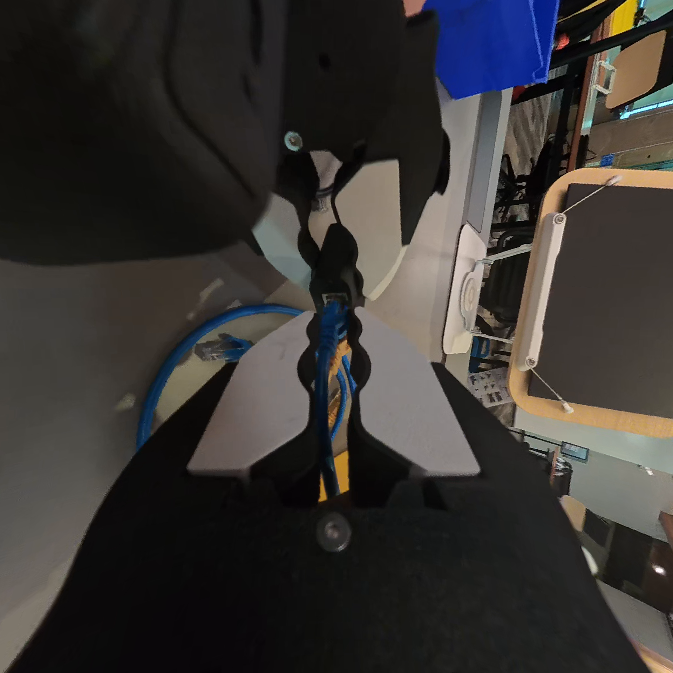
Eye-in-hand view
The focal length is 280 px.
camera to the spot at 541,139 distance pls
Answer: 4.289 m
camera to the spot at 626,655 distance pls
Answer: 0.040 m
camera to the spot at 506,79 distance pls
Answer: 0.327 m
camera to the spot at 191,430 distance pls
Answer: 0.071 m
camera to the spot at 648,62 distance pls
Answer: 1.734 m
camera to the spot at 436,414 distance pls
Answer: 0.076 m
